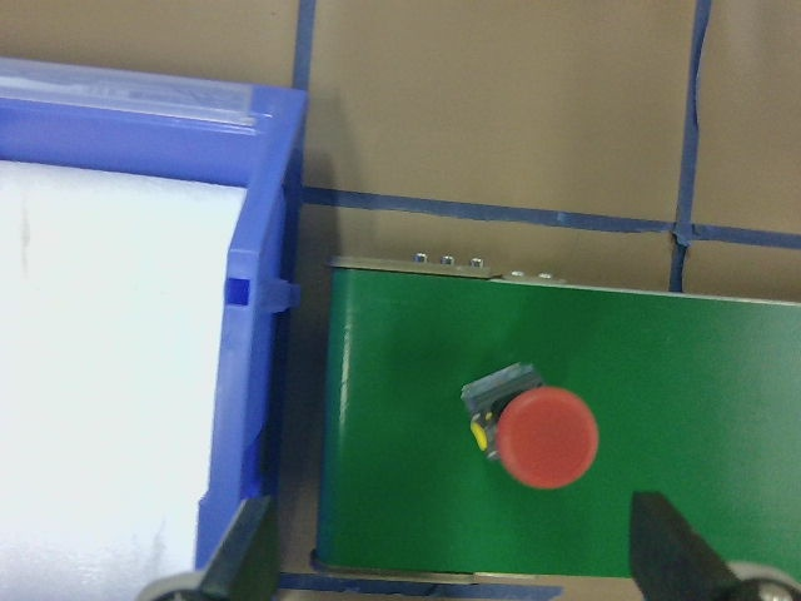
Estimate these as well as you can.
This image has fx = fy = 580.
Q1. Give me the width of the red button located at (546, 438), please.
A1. 4.2 cm.

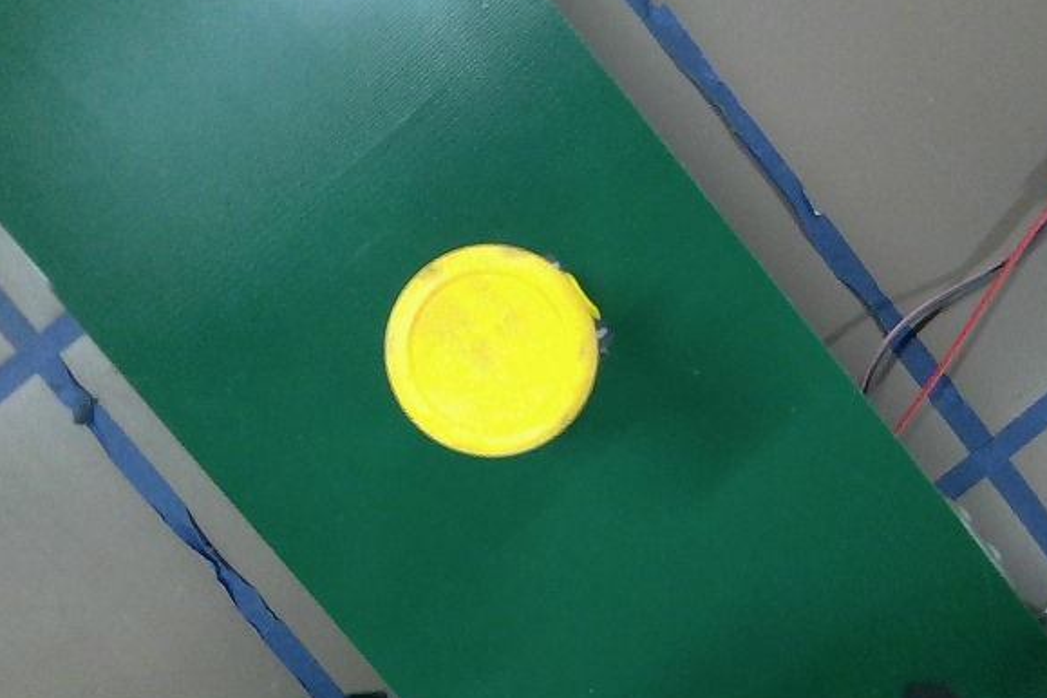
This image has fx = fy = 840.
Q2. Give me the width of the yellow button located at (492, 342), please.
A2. 4.4 cm.

